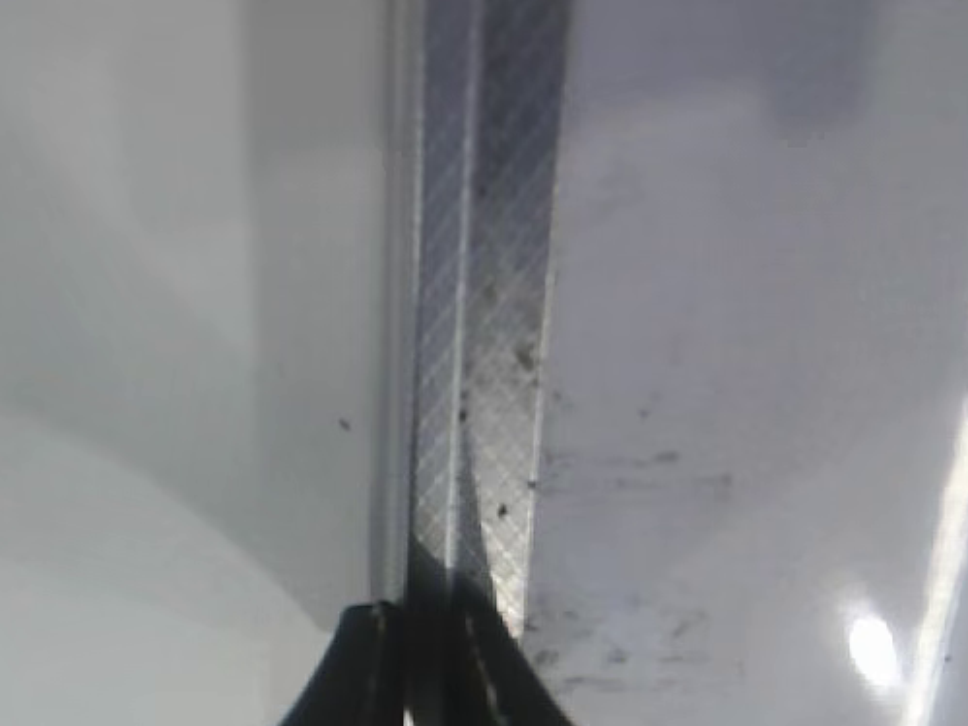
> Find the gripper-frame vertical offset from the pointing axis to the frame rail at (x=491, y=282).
Up 4.6 cm.
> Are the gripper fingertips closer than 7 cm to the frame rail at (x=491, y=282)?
Yes.
